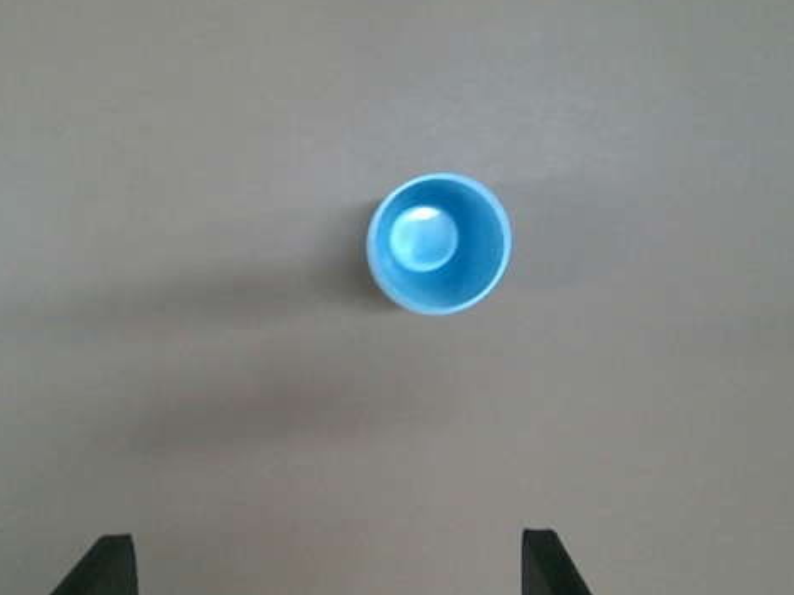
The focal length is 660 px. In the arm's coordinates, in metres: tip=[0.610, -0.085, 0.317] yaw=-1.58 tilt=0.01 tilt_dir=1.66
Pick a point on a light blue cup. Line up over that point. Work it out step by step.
Light blue cup: pixel (441, 230)
Spot straight below the gripper: (360, 336)
Gap right in the image ~ 0.059 m
Gap up in the image ~ 0.076 m
Image right, in the arm's axes = (cos(yaw), sin(yaw)) = (cos(-1.58), sin(-1.58)) = (-0.009, -1.000)
Image up, in the arm's axes = (-sin(yaw), cos(yaw)) = (1.000, -0.009)
Move = gap right * image right + gap up * image up = 0.059 * (-0.009, -1.000) + 0.076 * (1.000, -0.009) = (0.075, -0.060) m
Target = tip + move = (0.610, -0.085) + (0.075, -0.060) = (0.685, -0.145) m
Distance to move = sqrt(0.075**2 + (-0.060)**2) = 0.096 m
Lined up to begin with (within 0.02 m)? 0.096 >= 0.02, so no
